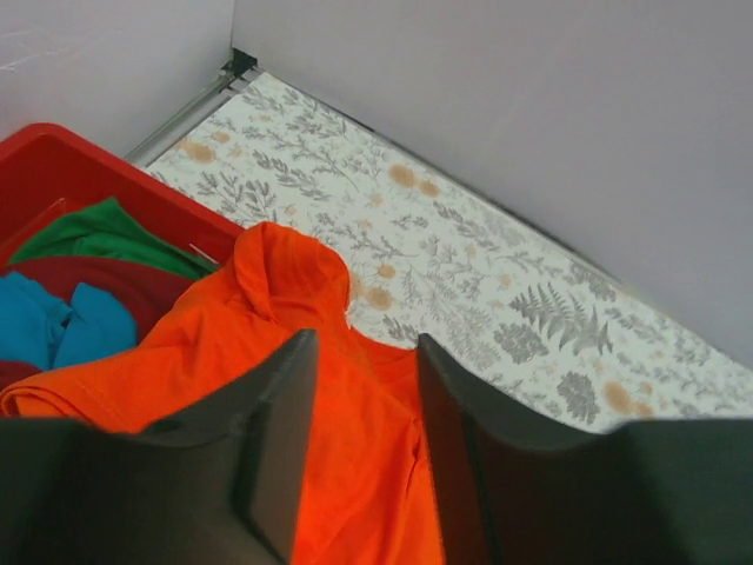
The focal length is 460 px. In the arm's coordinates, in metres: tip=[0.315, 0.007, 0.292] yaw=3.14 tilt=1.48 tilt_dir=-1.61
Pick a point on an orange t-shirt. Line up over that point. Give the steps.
Orange t-shirt: pixel (367, 512)
Spot straight below the gripper: (238, 491)
Offset right in the image ≈ 0.090 m
Offset up in the image ≈ -0.017 m
Image right, in the arm's axes = (cos(yaw), sin(yaw)) = (cos(3.14), sin(3.14)) = (-1.000, 0.002)
Image up, in the arm's axes = (-sin(yaw), cos(yaw)) = (-0.002, -1.000)
Move = offset right · image right + offset up · image up = 0.090 · (-1.000, 0.002) + (-0.017) · (-0.002, -1.000) = (-0.090, 0.017) m
New position = tip + move = (0.315, 0.007) + (-0.090, 0.017) = (0.225, 0.024) m
Length of the move = √((-0.090)² + 0.017²) = 0.092 m
Already lined up (within 0.02 m)? 0.092 ≥ 0.02, so no
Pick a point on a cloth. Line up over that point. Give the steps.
Cloth: pixel (100, 230)
Spot straight below the gripper: (238, 491)
Offset right in the image ≈ -0.152 m
Offset up in the image ≈ 0.191 m
Image right, in the arm's axes = (cos(yaw), sin(yaw)) = (cos(3.14), sin(3.14)) = (-1.000, 0.002)
Image up, in the arm's axes = (-sin(yaw), cos(yaw)) = (-0.002, -1.000)
Move = offset right · image right + offset up · image up = -0.152 · (-1.000, 0.002) + 0.191 · (-0.002, -1.000) = (0.152, -0.191) m
New position = tip + move = (0.315, 0.007) + (0.152, -0.191) = (0.467, -0.184) m
Length of the move = √(0.152² + (-0.191)²) = 0.244 m
Already lined up (within 0.02 m)? 0.244 ≥ 0.02, so no
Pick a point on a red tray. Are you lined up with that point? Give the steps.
Red tray: pixel (55, 173)
Spot straight below the gripper: (238, 491)
Offset right in the image ≈ -0.199 m
Offset up in the image ≈ 0.231 m
Image right, in the arm's axes = (cos(yaw), sin(yaw)) = (cos(3.14), sin(3.14)) = (-1.000, 0.002)
Image up, in the arm's axes = (-sin(yaw), cos(yaw)) = (-0.002, -1.000)
Move = offset right · image right + offset up · image up = -0.199 · (-1.000, 0.002) + 0.231 · (-0.002, -1.000) = (0.199, -0.231) m
New position = tip + move = (0.315, 0.007) + (0.199, -0.231) = (0.514, -0.224) m
Length of the move = √(0.199² + (-0.231)²) = 0.305 m
Lined up (within 0.02 m)? 0.305 ≥ 0.02, so no
